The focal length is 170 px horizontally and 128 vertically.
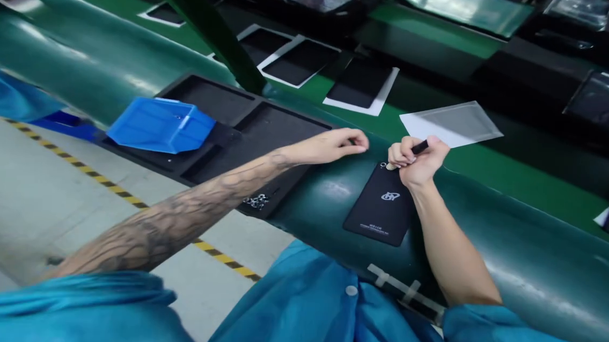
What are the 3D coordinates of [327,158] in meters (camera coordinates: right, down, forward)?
(0.036, -0.027, 0.272)

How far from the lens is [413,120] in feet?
1.188

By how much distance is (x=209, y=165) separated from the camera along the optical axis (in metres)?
0.459

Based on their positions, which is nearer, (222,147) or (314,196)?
(314,196)

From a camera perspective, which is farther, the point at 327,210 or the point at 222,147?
the point at 222,147

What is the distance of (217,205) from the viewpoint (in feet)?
0.830

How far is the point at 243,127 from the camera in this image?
0.454 meters

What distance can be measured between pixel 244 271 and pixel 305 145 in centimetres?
120.7

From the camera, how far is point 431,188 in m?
0.223

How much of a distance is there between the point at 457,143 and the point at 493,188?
0.527ft

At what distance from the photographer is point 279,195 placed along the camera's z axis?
0.367 m

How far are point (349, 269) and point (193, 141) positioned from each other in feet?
1.548

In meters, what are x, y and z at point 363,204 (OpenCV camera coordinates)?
(0.120, 0.093, 0.337)

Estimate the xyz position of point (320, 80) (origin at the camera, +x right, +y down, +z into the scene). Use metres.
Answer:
(0.044, -0.337, 0.471)

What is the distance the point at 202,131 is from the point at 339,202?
0.366 m

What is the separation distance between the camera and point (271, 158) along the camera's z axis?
0.824 feet

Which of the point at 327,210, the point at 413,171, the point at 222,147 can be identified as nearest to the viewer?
the point at 413,171

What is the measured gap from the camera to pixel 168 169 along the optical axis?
0.453 metres

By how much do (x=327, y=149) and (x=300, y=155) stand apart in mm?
45

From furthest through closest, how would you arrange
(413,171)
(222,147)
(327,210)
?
(222,147), (327,210), (413,171)

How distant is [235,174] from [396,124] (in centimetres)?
36.7

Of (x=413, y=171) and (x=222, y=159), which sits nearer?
(x=413, y=171)

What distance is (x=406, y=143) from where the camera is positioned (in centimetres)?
22.6
